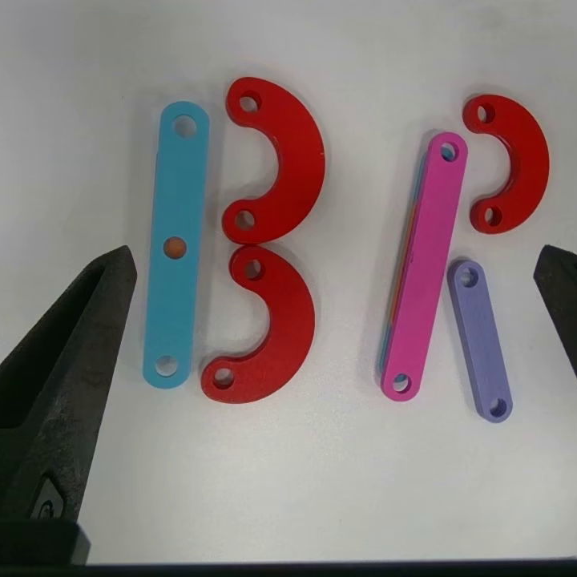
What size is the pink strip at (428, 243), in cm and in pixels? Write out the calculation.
Real span ≈ 13.1 cm
Endpoints: (396, 399), (451, 133)
Apparent span = √((451 - 396)² + (399 - 133)²) = 272 px
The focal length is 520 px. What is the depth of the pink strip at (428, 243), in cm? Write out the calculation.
Distance from the camera = focal length · real span / apparent span = 520 · 13.1 / 272 = 25.0 cm
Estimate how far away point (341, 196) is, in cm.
24.5
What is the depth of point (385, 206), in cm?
25.1
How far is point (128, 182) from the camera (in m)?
0.22
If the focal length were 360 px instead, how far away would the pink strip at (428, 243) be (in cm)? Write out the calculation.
Distance from the camera = focal length · real span / apparent span = 360 · 13.1 / 272 = 17.3 cm
